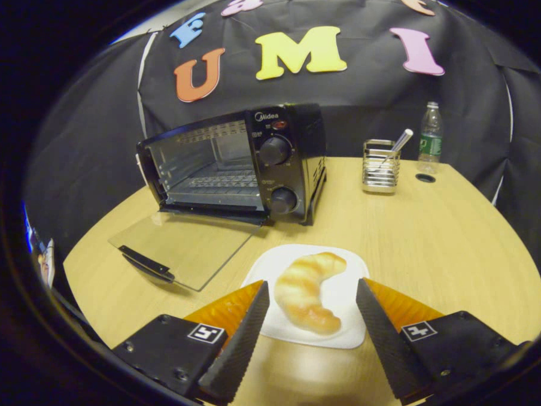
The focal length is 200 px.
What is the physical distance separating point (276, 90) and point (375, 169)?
1.814 feet

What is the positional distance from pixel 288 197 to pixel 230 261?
0.426ft

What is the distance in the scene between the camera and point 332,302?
0.166 metres

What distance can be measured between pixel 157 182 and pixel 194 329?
0.390m

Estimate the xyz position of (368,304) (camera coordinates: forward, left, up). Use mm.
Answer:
(98, -61, -77)

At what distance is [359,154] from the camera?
2.081 ft

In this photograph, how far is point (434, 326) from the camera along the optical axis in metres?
0.045

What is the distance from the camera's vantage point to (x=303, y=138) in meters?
0.235

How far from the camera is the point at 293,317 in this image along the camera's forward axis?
140 mm

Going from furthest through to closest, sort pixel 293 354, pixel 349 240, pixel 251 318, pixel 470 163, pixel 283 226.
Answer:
pixel 470 163 → pixel 283 226 → pixel 349 240 → pixel 293 354 → pixel 251 318

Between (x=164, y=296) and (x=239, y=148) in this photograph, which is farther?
(x=239, y=148)

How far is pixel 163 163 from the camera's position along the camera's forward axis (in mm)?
375

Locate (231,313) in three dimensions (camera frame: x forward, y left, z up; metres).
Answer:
(0.095, 0.027, -0.073)

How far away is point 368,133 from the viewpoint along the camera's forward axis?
58.7 cm

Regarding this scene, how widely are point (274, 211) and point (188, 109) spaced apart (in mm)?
891

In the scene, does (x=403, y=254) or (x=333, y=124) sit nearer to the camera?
(x=403, y=254)

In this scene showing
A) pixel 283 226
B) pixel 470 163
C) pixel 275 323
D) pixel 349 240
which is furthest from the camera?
pixel 470 163

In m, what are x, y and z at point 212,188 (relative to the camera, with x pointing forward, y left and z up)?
(0.411, 0.128, 0.036)

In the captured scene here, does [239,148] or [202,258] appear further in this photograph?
[239,148]

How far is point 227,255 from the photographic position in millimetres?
269

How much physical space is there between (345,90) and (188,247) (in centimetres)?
71.0

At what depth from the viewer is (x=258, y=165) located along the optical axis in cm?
24.4

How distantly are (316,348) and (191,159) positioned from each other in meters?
0.490
